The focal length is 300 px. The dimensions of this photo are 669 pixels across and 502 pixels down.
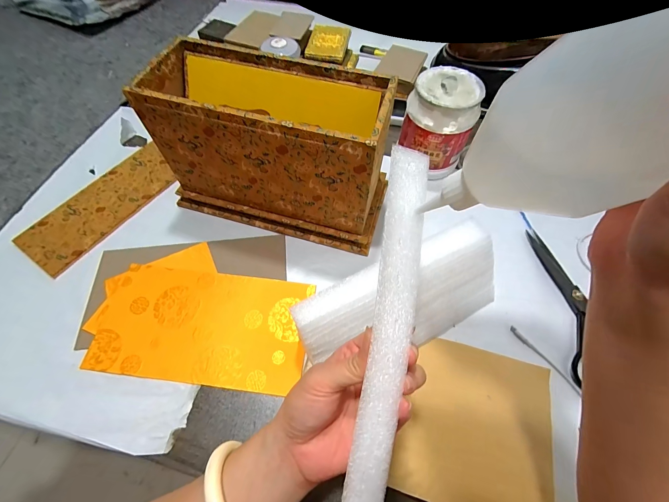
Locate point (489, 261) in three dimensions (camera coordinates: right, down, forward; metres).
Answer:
(0.204, 0.013, 0.400)

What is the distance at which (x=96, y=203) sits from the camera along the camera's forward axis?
50.3cm

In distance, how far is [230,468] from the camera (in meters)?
0.239

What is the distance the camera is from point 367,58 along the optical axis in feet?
2.350

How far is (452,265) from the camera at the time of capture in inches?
14.73

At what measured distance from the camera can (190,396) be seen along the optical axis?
372 millimetres

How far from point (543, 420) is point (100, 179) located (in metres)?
0.745

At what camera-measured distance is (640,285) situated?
0.147 metres

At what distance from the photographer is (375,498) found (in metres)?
0.177

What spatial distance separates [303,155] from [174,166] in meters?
0.218

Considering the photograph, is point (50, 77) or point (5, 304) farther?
point (50, 77)

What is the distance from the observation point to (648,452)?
0.183 meters

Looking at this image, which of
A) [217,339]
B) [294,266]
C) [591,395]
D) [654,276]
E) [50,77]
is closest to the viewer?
[654,276]

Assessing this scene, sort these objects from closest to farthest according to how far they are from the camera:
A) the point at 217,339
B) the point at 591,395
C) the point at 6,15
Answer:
the point at 591,395 < the point at 217,339 < the point at 6,15

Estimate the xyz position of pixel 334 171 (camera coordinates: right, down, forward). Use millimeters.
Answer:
(1, -92, 352)

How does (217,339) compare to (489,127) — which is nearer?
(489,127)

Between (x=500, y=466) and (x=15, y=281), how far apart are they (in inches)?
27.10

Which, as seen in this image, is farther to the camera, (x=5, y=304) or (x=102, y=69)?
(x=102, y=69)

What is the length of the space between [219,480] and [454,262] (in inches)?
12.54

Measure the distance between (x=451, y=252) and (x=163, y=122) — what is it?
0.385 meters

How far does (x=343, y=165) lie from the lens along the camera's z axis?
339 mm

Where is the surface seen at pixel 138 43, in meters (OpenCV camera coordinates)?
(-0.479, -0.508, 0.744)

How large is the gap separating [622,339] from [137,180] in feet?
2.115
